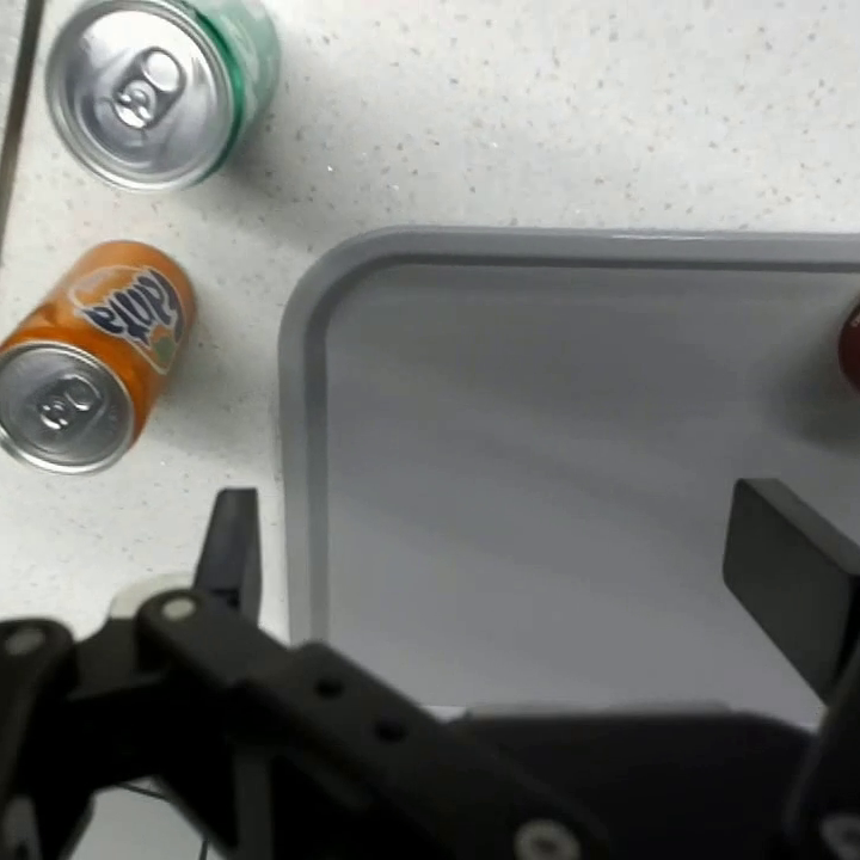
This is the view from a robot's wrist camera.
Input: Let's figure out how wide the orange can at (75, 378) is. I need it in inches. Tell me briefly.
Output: The orange can at (75, 378) measures 2.1 inches across.
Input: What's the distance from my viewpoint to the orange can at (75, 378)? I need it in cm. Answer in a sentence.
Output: Looking through the camera, the orange can at (75, 378) is about 29.5 centimeters away.
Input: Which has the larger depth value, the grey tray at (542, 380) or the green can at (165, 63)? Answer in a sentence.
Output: For the grey tray at (542, 380) versus the green can at (165, 63), the deeper object is the grey tray.
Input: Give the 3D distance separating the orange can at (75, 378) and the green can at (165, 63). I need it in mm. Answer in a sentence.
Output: The 3D distance between the orange can at (75, 378) and the green can at (165, 63) comes to 108 millimeters.
